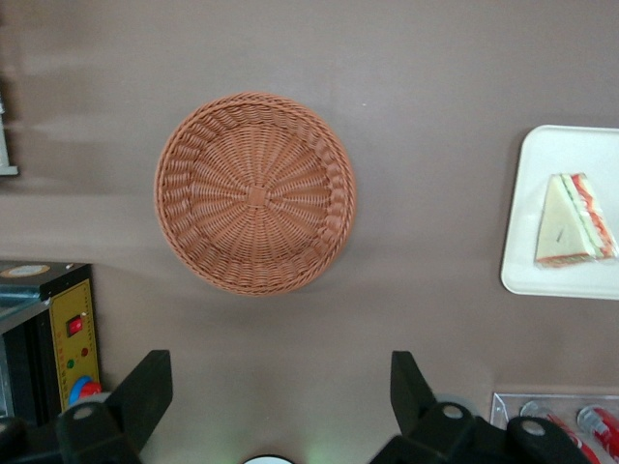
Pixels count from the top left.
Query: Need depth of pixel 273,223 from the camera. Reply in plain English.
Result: I'd say 23.3 inches.
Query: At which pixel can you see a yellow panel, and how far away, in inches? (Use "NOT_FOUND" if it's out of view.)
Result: 69,329, 22.5 inches
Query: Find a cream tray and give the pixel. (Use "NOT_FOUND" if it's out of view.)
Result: 551,281
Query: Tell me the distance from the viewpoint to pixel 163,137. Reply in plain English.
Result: Looks like 22.8 inches.
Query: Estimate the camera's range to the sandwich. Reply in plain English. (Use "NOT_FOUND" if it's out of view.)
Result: About 20.6 inches from the camera.
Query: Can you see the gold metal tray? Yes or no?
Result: No.
